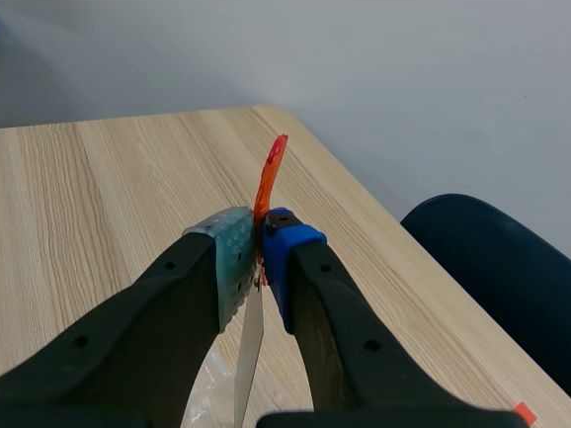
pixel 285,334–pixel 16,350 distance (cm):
25.8
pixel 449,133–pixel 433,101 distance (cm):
8.8
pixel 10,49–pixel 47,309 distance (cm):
62.6
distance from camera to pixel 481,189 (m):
0.889
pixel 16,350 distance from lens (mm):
358
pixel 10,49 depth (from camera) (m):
0.755
